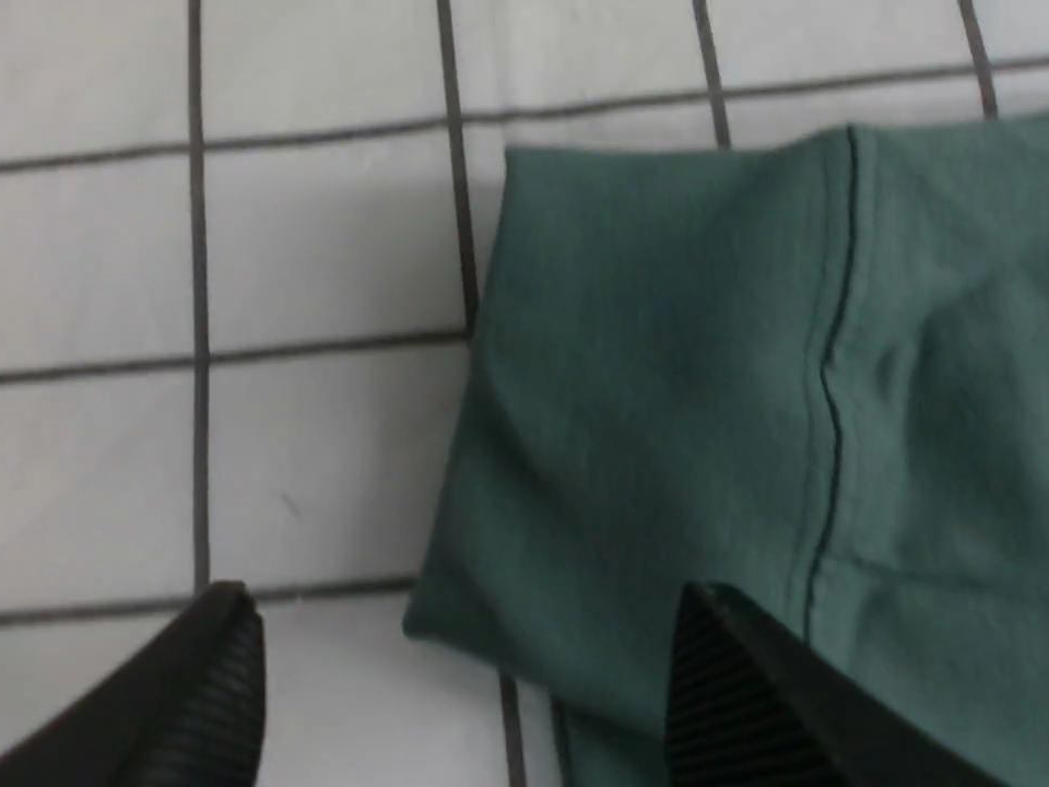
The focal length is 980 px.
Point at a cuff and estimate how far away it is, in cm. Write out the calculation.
Pixel: (640, 384)
Endpoints: (586, 711), (710, 152)
Apparent size = √((710 - 586)² + (711 - 152)²) = 573 px
Actual size ≈ 10.1 cm
Distance = focal length · actual size / apparent size = 980 · 10.1 / 573 = 17.3 cm
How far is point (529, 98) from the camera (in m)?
0.189
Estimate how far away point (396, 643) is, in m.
0.159
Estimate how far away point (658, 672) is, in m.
0.154
